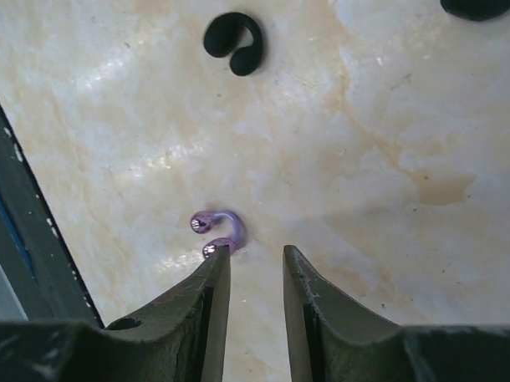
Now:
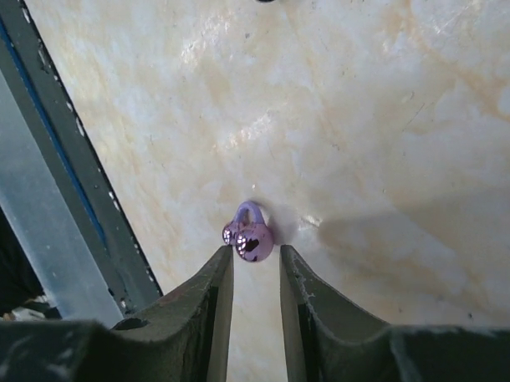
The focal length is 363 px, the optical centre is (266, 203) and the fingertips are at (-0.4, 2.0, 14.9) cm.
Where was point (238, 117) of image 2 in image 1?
[205, 156]
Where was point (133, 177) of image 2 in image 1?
[81, 204]
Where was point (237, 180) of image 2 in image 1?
[199, 208]
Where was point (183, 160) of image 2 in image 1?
[144, 189]
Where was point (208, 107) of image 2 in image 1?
[176, 146]
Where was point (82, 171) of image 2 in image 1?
[13, 197]
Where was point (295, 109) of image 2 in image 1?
[256, 154]
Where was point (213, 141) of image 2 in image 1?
[178, 174]
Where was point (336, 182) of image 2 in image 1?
[286, 211]
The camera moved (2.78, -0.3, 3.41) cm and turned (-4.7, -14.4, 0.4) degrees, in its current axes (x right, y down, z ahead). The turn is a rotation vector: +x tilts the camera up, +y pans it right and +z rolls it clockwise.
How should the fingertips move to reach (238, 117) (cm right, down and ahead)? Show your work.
Match in image 1: (205, 156)
Lens distortion: small
With the camera's turn undone = (205, 156) rotated by (4.7, 14.4, -0.4) degrees = (296, 126)
Shift in x = 296 − 238 = 58 px
Pixels from centre = 296 − 266 = 30 px
Depth = (focal length × move right − pixels from centre × move ahead) / shift = (363 × 2.78 − 30 × 3.41) / 58 = (1009.14 − 102.3) / 58 = 906.84 / 58 = 15.6 cm
Right of the camera = (x − centre x) × depth / focal length = (238 − 266) × 15.6 / 363 = -1.2 cm
Down from the camera = (y − centre y) × depth / focal length = (117 − 203) × 15.6 / 363 = -3.7 cm
Offset = (right, down, depth) − fingertips = (-1.2, -3.7, 15.6) − (-0.4, 2.0, 14.9) = (-0.8, -5.7, 0.7) cm
Between the fingers? no
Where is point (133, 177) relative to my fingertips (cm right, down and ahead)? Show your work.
Match in image 1: (81, 204)
Lens distortion: small
With the camera's turn undone = (81, 204) rotated by (4.7, 14.4, -0.4) degrees = (184, 176)
Shift in x = 184 − 133 = 51 px
Pixels from centre = 184 − 266 = -82 px
Depth = (focal length × move right − pixels from centre × move ahead) / shift = (363 × 2.78 − (-82) × 3.41) / 51 = (1009.14 − (-279.62)) / 51 = 1288.76 / 51 = 25.3 cm
Right of the camera = (x − centre x) × depth / focal length = (133 − 266) × 25.3 / 363 = -9.3 cm
Down from the camera = (y − centre y) × depth / focal length = (177 − 203) × 25.3 / 363 = -1.8 cm
Offset = (right, down, depth) − fingertips = (-9.3, -1.8, 25.3) − (-0.4, 2.0, 14.9) = (-8.9, -3.8, 10.4) cm
Between the fingers? no
